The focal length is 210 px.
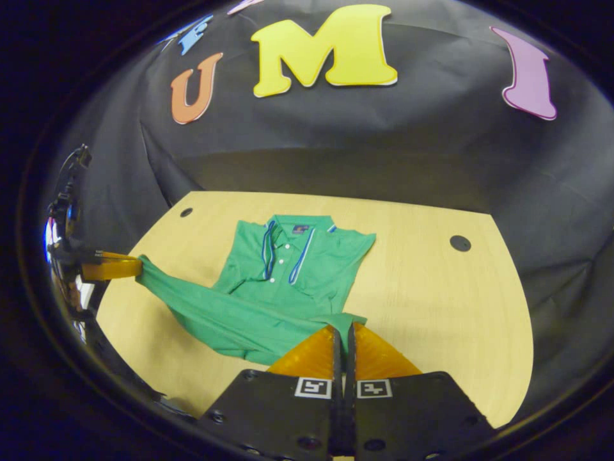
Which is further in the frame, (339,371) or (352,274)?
(352,274)

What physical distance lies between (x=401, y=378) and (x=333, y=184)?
21.23 inches

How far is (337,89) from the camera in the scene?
0.334 m

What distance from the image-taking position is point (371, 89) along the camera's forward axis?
30.7cm

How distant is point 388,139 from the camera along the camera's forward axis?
0.382m

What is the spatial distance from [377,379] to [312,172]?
1.770ft

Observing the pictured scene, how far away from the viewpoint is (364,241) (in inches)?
16.71

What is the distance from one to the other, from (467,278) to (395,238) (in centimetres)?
19.6

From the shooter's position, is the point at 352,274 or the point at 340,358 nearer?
the point at 340,358

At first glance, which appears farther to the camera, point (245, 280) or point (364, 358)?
point (245, 280)

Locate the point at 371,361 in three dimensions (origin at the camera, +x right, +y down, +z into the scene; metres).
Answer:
(0.030, 0.077, 0.081)

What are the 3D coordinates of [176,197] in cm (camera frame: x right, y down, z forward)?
(-67.2, -18.8, 86.2)

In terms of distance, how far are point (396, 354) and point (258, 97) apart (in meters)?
0.597

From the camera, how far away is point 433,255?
1.213ft

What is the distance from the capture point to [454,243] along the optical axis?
379 millimetres

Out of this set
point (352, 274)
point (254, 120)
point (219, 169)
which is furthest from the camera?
point (219, 169)

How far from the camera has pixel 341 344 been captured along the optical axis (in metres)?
0.105

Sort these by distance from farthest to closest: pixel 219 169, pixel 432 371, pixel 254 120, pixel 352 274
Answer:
pixel 219 169 → pixel 254 120 → pixel 352 274 → pixel 432 371

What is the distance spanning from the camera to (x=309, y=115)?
405 millimetres

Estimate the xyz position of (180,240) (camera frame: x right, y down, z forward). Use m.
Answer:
(-0.407, 0.031, 0.554)

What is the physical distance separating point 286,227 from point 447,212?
0.446 metres

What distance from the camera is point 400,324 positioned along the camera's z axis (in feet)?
0.902

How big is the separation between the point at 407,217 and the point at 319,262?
26.9 cm
